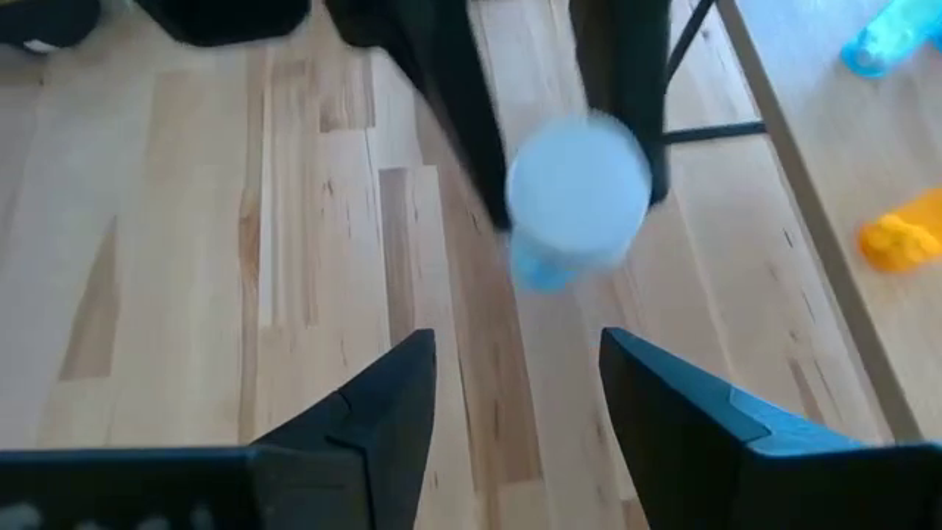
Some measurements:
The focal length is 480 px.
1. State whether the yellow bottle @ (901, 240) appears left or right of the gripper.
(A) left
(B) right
(B)
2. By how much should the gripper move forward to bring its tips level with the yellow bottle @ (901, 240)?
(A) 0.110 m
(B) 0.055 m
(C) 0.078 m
(C)
